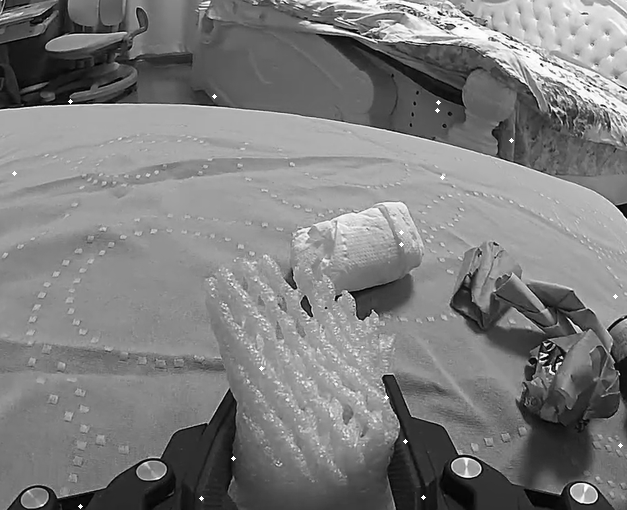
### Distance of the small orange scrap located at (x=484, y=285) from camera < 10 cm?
No.

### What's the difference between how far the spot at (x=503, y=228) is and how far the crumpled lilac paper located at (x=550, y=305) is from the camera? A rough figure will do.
Around 9 cm.

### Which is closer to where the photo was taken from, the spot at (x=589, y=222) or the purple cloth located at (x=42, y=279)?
The purple cloth located at (x=42, y=279).

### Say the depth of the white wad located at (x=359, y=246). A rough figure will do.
Around 17 cm.

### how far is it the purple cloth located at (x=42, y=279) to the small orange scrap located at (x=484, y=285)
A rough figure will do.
Around 22 cm.

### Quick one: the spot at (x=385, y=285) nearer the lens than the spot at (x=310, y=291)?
No.

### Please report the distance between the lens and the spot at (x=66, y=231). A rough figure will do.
Around 19 cm.

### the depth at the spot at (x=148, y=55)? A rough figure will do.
Around 236 cm.

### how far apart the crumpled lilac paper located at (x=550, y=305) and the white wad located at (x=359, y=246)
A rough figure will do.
Around 10 cm.

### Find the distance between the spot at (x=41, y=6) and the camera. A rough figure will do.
Around 146 cm.

